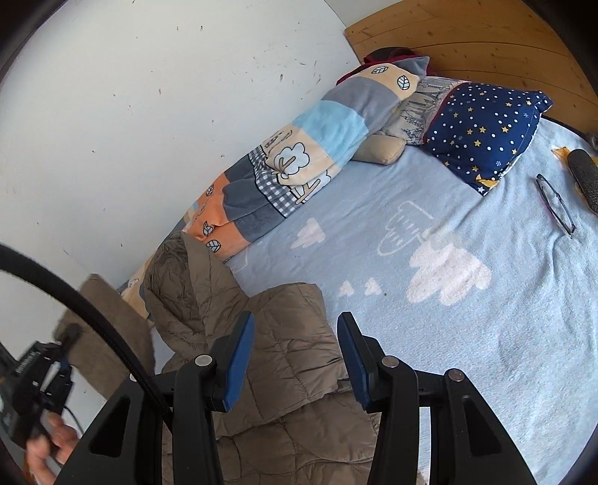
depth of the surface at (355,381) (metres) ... 0.08
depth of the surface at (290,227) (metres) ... 0.58
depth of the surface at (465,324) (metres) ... 0.21
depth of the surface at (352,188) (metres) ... 0.53
